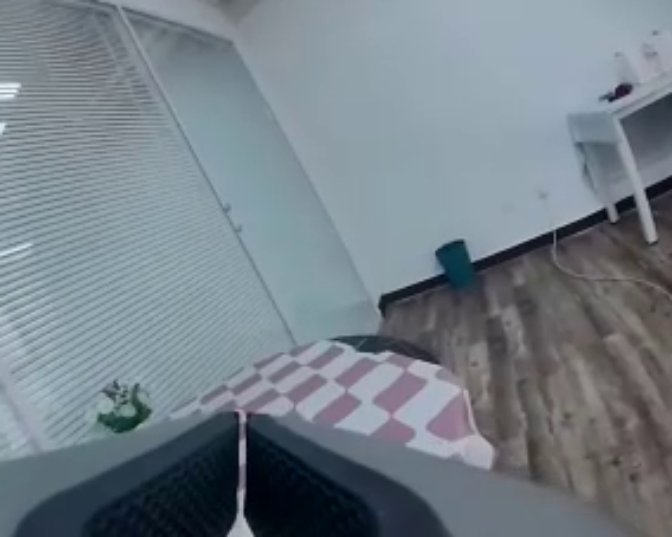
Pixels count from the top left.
Prompt: Determine whether the surface at (114, 315) is located at a distance greater than 80 inches from the camera.
Response: no

Prompt: Determine whether the surface at (441, 374) is located at a distance greater than 40 inches from the camera.
Response: no

Prompt: Determine whether the surface at (422, 138) is located at a distance greater than 200 inches from the camera.
Response: no

Prompt: Determine whether the surface at (576, 296) is located at a distance greater than 200 inches from the camera.
Response: no

Prompt: Determine whether the surface at (427, 438) is located at a distance greater than 10 inches from the camera.
Response: yes

Prompt: Determine whether the surface at (3, 159) is located at a distance greater than 12 inches from the camera.
Response: yes

